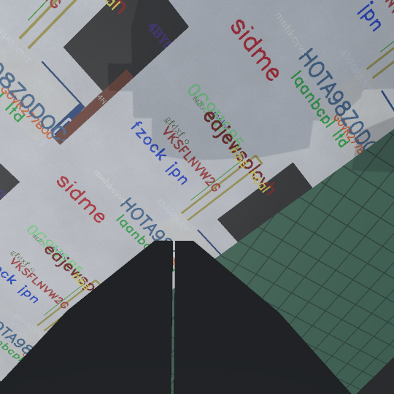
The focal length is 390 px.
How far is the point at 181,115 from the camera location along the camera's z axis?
18.6 cm

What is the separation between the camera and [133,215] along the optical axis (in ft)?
0.667

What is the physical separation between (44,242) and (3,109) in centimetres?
7.2

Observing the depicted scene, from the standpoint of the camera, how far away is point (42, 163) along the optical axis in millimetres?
191

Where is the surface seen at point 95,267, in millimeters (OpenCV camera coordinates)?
(-56, 39, 214)

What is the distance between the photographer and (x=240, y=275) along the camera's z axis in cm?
22.1

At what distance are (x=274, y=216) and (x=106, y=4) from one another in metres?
0.130

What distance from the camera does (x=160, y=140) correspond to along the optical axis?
0.622 ft

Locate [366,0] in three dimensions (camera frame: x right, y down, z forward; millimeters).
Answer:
(73, -85, 172)

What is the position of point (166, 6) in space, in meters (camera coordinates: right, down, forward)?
(-0.013, -0.083, 0.168)

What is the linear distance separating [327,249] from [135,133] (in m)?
0.122

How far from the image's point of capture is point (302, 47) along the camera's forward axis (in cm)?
17.8

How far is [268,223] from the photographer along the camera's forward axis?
0.688 ft

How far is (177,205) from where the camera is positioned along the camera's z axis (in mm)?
203

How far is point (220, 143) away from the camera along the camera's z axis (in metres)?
0.192

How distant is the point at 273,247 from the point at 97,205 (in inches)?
3.84
